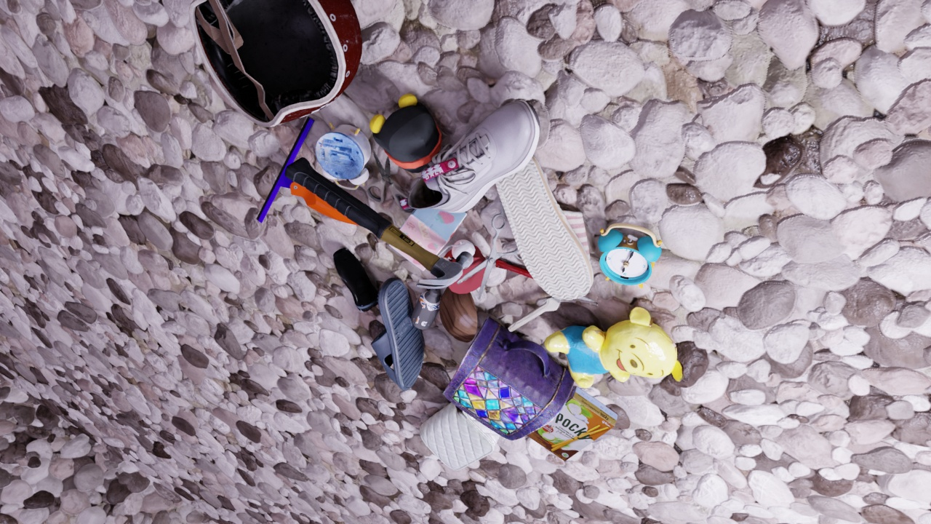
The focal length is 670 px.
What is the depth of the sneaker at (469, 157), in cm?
101.5
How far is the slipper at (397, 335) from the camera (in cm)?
138.4
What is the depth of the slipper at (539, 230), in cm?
109.2
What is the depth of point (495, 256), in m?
1.135
